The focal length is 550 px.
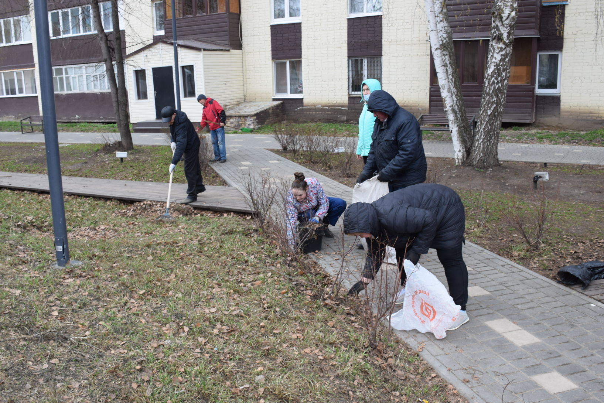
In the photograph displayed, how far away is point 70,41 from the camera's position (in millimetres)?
26454

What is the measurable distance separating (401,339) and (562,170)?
27.1 feet

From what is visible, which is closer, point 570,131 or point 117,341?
point 117,341

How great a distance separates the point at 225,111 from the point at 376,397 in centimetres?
1973

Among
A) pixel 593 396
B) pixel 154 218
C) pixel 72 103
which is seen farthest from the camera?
pixel 72 103

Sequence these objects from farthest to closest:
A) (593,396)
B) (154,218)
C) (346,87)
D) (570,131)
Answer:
(346,87) → (570,131) → (154,218) → (593,396)

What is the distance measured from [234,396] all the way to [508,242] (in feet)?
14.7

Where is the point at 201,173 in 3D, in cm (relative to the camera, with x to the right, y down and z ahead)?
(-170, -48, 925)

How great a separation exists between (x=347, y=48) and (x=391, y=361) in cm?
1876

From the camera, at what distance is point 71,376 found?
349cm

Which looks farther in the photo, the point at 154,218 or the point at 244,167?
the point at 244,167

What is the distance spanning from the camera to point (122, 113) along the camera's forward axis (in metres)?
13.9

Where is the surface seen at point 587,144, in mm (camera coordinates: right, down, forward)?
(7868, -1582, 15519)

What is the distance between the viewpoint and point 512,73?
18.9m

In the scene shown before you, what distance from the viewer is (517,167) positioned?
11.3 meters

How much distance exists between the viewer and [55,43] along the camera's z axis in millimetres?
27092

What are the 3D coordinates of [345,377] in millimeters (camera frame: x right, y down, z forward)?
(298, 1219, 3845)

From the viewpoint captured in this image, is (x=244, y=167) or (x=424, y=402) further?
(x=244, y=167)

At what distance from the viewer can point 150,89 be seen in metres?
23.5

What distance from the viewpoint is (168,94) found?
76.4 feet

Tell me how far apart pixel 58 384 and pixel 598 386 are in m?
3.49

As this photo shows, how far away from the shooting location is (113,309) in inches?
177

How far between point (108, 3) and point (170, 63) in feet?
19.1
